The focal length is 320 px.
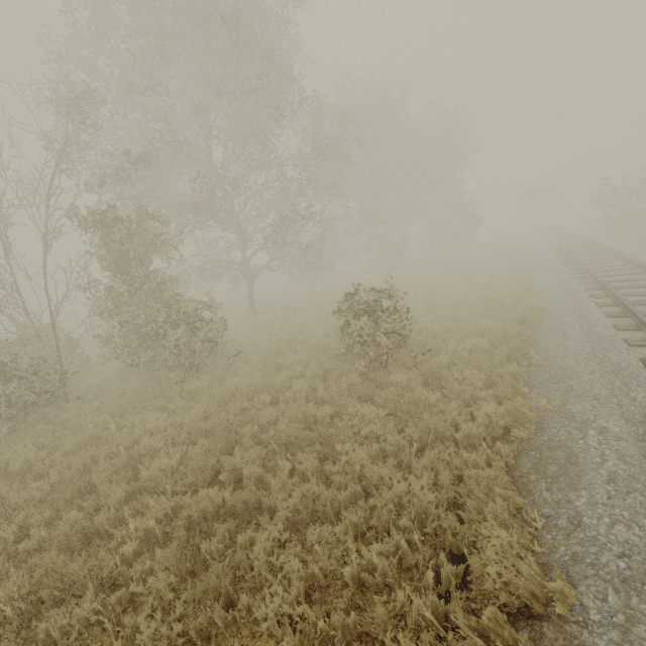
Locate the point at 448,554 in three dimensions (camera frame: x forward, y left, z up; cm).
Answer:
(384, -149, -275)

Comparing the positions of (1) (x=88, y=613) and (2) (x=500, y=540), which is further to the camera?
(1) (x=88, y=613)

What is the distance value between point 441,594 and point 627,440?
323 cm

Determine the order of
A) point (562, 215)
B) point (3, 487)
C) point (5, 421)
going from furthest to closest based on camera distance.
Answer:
1. point (562, 215)
2. point (5, 421)
3. point (3, 487)

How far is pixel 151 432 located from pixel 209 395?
1783 millimetres

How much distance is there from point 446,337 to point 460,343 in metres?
1.24

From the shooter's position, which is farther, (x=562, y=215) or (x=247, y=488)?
(x=562, y=215)

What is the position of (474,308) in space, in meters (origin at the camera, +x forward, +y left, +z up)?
(11.36, -5.34, 0.51)

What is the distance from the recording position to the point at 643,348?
20.7 feet

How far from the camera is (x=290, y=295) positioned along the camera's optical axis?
74.3 ft

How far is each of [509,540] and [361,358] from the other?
6.23m

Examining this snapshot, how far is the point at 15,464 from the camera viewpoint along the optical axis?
6477mm

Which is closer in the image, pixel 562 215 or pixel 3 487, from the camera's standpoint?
pixel 3 487

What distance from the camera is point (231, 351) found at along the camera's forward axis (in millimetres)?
12312

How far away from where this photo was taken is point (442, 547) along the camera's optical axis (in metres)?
3.93

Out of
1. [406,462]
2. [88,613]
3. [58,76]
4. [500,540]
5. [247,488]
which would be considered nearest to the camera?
[500,540]

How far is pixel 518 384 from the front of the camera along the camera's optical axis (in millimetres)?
6305

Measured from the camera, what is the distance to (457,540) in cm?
392

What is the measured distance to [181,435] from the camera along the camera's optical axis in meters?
6.89

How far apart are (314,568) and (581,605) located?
8.41ft

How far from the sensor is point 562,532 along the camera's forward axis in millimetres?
3367

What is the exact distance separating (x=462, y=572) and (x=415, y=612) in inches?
29.0

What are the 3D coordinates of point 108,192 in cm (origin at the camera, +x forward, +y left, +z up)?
(1052, 698, 426)
